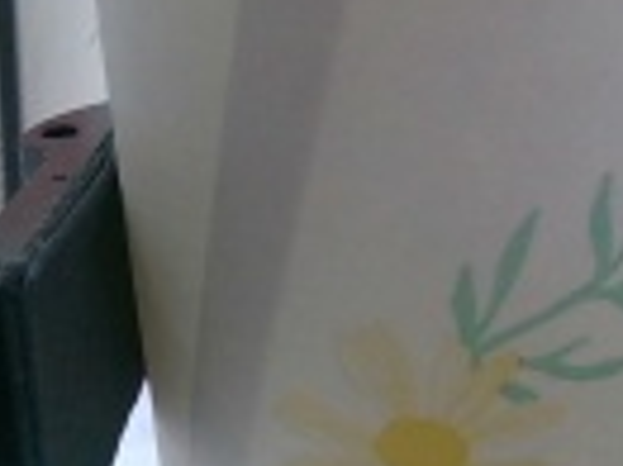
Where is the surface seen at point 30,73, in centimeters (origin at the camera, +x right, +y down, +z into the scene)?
(-7.8, -4.5, 29.2)

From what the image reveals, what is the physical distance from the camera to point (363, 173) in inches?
2.32

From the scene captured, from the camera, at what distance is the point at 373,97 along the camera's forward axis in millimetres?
56

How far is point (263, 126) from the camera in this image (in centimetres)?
6.0

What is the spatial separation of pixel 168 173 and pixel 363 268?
1.6 cm

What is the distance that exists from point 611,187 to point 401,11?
0.016 meters

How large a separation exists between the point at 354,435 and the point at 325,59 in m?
0.025

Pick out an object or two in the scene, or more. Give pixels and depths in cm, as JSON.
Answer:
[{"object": "paper cup", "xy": [496, 187], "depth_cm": 5.8}]

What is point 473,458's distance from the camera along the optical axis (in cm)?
6.6

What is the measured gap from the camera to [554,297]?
61mm

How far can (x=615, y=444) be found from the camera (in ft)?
0.218

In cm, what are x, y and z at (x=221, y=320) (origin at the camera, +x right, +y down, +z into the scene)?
(-0.6, 0.6, 7.0)

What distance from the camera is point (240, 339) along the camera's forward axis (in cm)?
6.9

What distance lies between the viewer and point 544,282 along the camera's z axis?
0.061 metres
